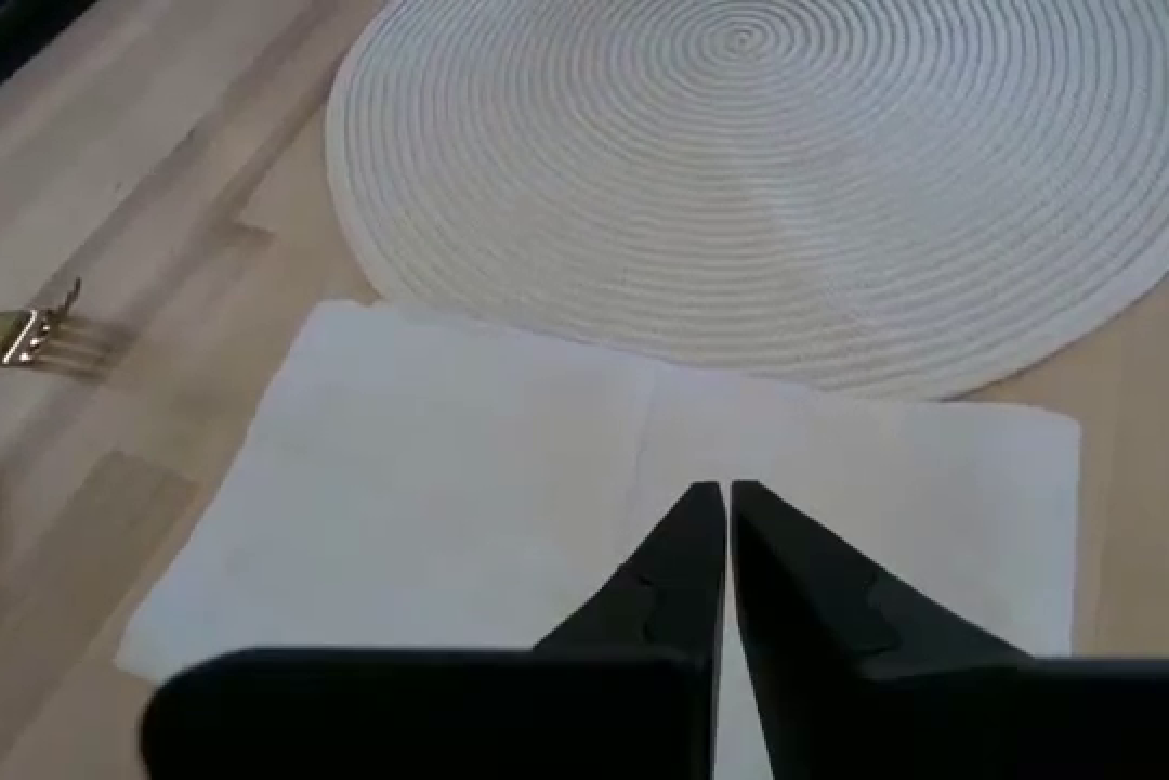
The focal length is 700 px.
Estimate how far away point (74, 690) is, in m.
0.204
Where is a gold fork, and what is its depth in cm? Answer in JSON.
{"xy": [24, 336], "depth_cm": 27.7}
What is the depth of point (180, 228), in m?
0.302
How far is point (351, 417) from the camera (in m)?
0.237
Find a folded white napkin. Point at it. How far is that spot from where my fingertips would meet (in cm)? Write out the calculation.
Where the fingertips would meet: pixel (707, 518), depth: about 11.0 cm
Folded white napkin: pixel (486, 499), depth: about 21.3 cm
Forward = object depth - fingertip depth = 21.3 - 11.0 = 10.3 cm
Right of the fingertips: about -5.8 cm
Down from the fingertips: about 1.2 cm
Distance = sqrt(forward^2 + right^2 + down^2) = sqrt(10.3^2 + (-5.8)^2 + 1.2^2) = 11.9 cm
